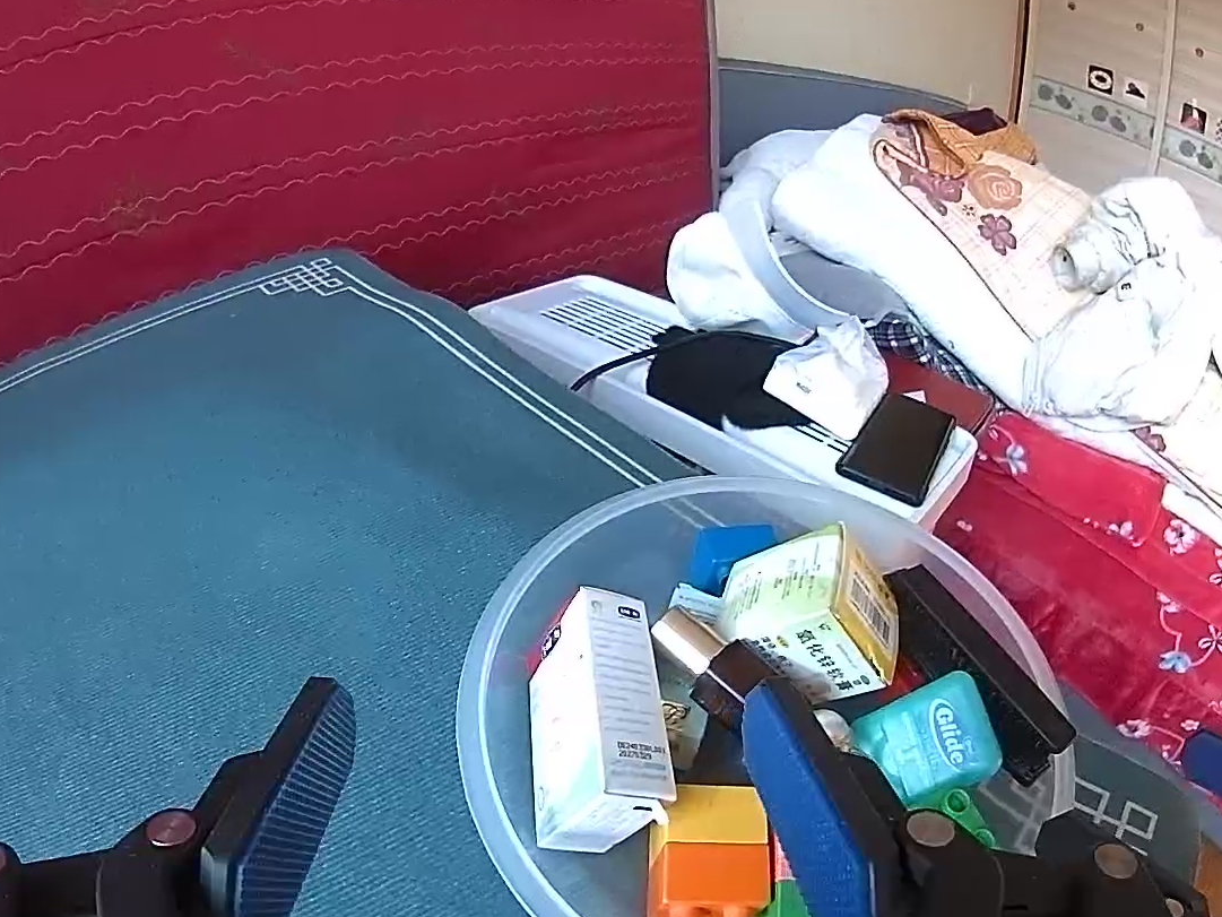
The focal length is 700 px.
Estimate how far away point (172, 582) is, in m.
0.293
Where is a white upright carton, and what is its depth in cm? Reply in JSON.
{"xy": [597, 715], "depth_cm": 19.2}
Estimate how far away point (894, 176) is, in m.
0.992
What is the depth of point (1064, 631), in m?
0.889
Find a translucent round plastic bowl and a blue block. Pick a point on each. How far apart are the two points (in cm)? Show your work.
Translucent round plastic bowl: at (493, 657), depth ≈ 23.0 cm
Blue block: at (729, 550), depth ≈ 27.0 cm
Offset in the image plane ≈ 9.7 cm
Depth offset = 27.0 - 23.0 = 4.0 cm
Distance = √(offset in the image plane² + depth offset²) = √(9.7² + 4.0²) = 10.5 cm
